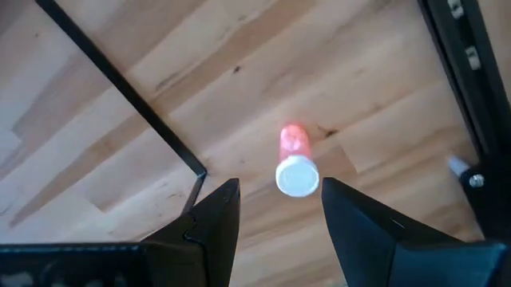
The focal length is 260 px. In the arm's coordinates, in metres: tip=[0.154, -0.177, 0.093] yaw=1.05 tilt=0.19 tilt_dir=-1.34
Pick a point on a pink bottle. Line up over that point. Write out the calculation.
Pink bottle: at (297, 175)
Going straight down, the gripper lands at: (293, 102)
Gap right in the image: about 0.006 m
Gap up in the image: about -0.024 m
Image right, in the arm's axes = (cos(yaw), sin(yaw)) = (cos(1.05), sin(1.05)) = (0.498, 0.867)
Image up, in the arm's axes = (-sin(yaw), cos(yaw)) = (-0.867, 0.498)
Move = gap right * image right + gap up * image up = 0.006 * (0.498, 0.867) + (-0.024) * (-0.867, 0.498) = (0.024, -0.007) m
Target = tip + move = (0.154, -0.177) + (0.024, -0.007) = (0.178, -0.184) m
Length of the move = sqrt(0.024^2 + (-0.007)^2) = 0.025 m
Lined up before the move (within 0.02 m)? 0.025 >= 0.02, so no
